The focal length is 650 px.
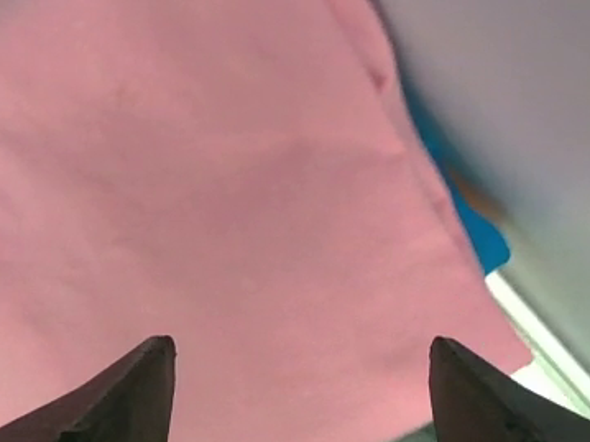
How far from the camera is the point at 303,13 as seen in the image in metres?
0.224

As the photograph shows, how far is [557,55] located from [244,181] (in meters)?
0.117

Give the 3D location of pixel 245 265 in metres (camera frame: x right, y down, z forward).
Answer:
(-0.018, 0.017, 0.238)

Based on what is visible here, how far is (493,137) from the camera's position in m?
0.216

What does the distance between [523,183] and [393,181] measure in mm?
46

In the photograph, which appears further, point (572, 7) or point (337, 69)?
point (337, 69)

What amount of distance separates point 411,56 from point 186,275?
0.112m

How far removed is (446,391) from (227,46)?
0.481 feet

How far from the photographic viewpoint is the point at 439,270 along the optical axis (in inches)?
9.38

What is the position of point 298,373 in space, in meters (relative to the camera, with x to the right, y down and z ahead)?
(0.001, 0.058, 0.240)

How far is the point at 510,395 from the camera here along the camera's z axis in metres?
0.103

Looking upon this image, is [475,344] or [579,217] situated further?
[475,344]

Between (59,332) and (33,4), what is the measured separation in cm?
11.6

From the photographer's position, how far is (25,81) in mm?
230

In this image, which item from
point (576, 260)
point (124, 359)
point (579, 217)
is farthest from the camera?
point (576, 260)

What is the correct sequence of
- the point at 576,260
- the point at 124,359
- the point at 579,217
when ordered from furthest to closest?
the point at 576,260 → the point at 579,217 → the point at 124,359

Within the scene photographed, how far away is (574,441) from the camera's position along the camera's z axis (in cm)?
8.3

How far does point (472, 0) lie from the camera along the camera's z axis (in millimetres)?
171

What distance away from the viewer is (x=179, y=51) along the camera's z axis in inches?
8.99

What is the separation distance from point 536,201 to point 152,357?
149mm

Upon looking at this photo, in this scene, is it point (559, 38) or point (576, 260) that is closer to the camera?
point (559, 38)

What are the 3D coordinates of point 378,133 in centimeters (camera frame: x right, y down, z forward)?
(3.0, -3.1, 23.5)

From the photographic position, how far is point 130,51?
0.229 meters
